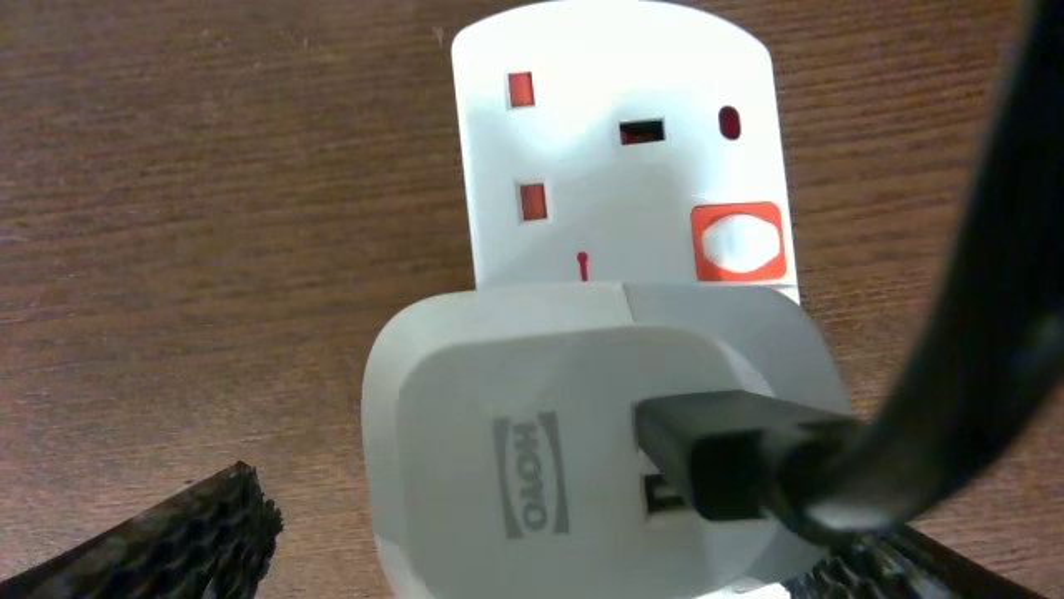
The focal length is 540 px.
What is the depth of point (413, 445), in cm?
7.7
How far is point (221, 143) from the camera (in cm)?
14.3
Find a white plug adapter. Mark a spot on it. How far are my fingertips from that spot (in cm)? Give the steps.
Where the fingertips would meet: at (526, 495), depth ≈ 9.5 cm
White plug adapter: at (615, 92), depth ≈ 11.3 cm
Ahead = object depth - fingertip depth = 11.3 - 9.5 = 1.8 cm
Right of the fingertips ≈ 1.9 cm
Down from the fingertips ≈ -7.8 cm
Distance = √(ahead² + right² + down²) = √(1.8² + 1.9² + (-7.8)²) = 8.2 cm
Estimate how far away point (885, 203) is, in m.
0.138
